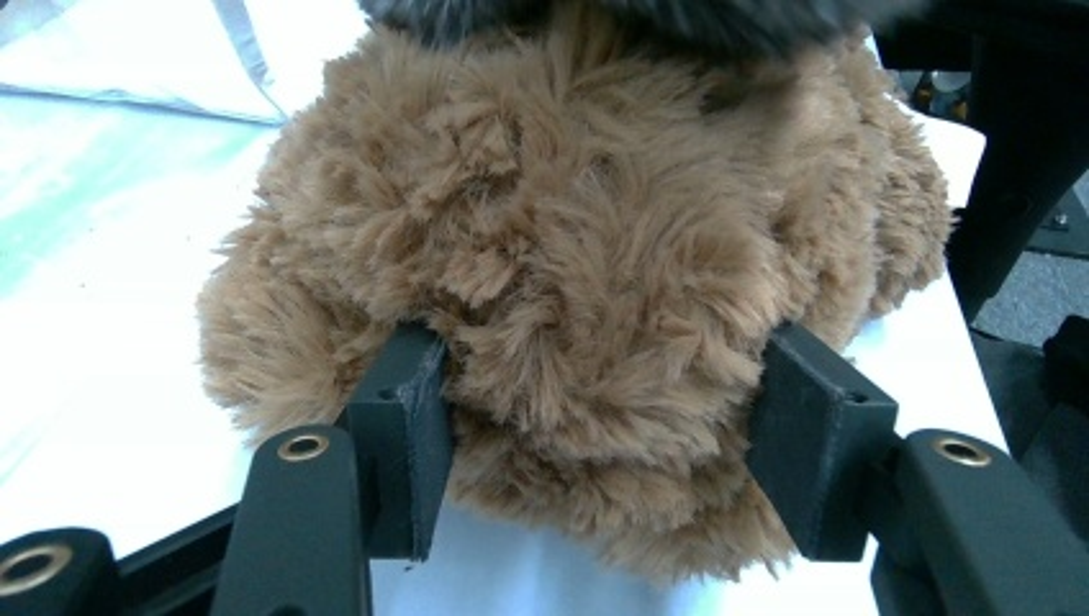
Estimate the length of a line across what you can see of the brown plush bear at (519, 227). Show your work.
Physical size: about 11.1 cm
Edge pixels: (277, 144), (845, 339)
Apparent size = sqrt((845 - 277)^2 + (339 - 144)^2) = 601 px
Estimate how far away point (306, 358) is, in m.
0.100
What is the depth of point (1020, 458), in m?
0.265
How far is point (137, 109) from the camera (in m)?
0.286
